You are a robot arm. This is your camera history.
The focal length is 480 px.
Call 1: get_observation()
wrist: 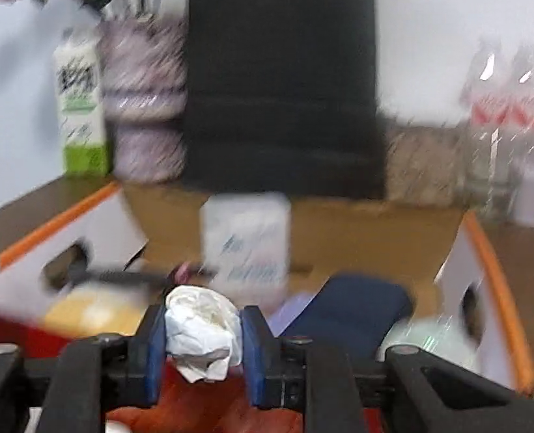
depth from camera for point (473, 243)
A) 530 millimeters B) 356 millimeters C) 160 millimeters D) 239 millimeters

B

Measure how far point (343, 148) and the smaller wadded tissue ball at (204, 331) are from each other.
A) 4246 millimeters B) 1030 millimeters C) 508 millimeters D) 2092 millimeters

C

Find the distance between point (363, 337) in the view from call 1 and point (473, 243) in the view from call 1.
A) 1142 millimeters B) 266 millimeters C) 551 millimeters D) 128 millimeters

D

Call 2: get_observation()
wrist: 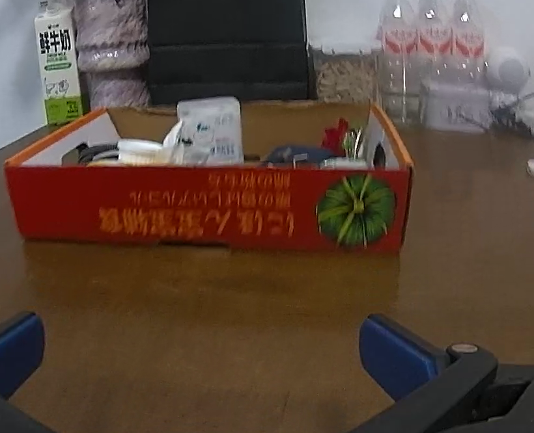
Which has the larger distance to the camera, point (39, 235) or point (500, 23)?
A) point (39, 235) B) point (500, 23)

B

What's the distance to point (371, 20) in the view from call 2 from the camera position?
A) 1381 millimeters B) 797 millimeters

B

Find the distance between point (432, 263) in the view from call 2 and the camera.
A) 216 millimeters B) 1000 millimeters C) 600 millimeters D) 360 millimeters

D

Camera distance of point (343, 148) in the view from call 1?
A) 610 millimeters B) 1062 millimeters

A

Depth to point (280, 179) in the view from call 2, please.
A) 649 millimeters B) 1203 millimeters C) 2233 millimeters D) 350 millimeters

D

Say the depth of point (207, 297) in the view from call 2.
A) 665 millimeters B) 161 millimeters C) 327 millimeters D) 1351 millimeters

C

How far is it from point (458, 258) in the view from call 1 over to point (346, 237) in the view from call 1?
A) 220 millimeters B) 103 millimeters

B

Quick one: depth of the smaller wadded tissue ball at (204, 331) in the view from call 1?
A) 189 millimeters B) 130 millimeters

B

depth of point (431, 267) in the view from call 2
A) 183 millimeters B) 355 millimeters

B

